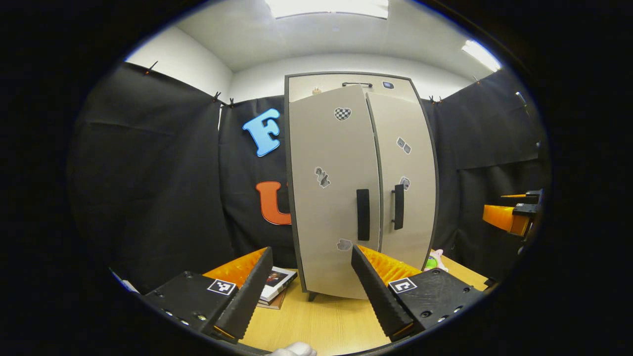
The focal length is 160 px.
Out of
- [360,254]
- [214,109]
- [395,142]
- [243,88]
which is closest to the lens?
[360,254]

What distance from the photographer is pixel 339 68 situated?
4.442 feet

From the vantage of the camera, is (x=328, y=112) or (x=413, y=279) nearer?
(x=413, y=279)

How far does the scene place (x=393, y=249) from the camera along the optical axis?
1.227 ft

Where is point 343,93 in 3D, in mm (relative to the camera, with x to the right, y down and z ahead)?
(72, -250, 340)

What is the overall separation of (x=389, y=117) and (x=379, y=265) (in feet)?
1.25

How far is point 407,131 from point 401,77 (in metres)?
0.32

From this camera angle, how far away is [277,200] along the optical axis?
0.90m

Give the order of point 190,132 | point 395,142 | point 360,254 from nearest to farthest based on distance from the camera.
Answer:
point 360,254, point 395,142, point 190,132

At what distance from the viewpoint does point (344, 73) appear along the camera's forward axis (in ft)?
1.47

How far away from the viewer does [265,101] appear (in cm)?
92.7

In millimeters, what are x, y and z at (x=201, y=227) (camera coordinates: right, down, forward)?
(-616, 286, 656)

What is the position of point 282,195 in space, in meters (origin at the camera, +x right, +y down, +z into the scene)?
(-0.192, 0.099, 0.902)

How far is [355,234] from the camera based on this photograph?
36.6cm

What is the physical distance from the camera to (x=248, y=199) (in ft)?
2.91

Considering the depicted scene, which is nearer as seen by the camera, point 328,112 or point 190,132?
point 328,112

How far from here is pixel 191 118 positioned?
635mm

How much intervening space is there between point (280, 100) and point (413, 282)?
113.9cm

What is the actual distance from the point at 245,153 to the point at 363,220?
2.774 feet

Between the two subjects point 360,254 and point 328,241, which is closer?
point 360,254

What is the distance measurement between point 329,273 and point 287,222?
52.7cm

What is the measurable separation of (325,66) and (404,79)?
1412mm

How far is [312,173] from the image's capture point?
1.326 feet
